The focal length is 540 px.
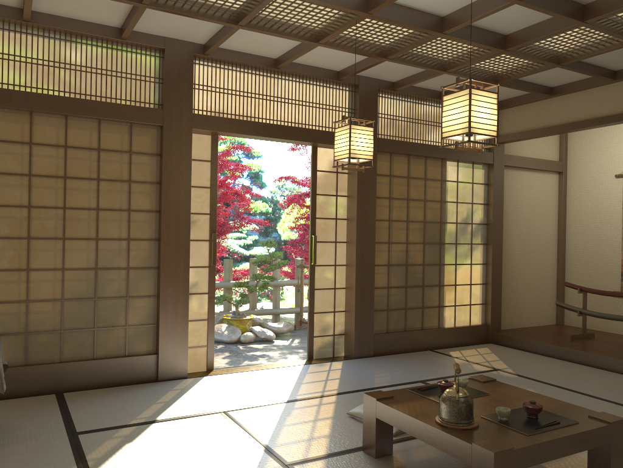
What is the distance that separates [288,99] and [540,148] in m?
3.81

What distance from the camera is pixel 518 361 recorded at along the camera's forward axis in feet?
18.8

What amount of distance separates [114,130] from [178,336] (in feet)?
6.09

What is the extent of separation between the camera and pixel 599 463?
113 inches

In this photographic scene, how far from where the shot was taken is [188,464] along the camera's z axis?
3.02 meters

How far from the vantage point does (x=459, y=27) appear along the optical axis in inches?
163

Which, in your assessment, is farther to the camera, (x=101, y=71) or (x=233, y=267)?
(x=233, y=267)

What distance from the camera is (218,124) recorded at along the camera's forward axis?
4.94m

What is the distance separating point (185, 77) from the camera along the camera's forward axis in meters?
4.78

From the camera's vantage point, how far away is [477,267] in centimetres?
671

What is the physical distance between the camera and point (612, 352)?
563 cm

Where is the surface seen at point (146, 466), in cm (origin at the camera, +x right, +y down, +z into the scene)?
(-91, 128, 298)

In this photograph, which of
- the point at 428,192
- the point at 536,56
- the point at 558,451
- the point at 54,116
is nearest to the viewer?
the point at 558,451

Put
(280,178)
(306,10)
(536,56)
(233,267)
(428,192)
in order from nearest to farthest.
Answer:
(306,10) < (536,56) < (428,192) < (280,178) < (233,267)

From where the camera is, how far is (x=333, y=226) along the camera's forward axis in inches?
228

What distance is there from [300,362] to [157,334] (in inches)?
60.4

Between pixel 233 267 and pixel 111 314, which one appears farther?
pixel 233 267

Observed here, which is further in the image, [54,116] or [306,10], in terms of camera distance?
[54,116]

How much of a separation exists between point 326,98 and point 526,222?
3.33 metres

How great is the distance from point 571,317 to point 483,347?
177cm

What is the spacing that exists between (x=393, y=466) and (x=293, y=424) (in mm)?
869

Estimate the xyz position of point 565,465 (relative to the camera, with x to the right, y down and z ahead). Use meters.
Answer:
(1.46, 1.33, 3.10)

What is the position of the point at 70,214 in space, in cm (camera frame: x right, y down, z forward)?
(-197, -16, 442)
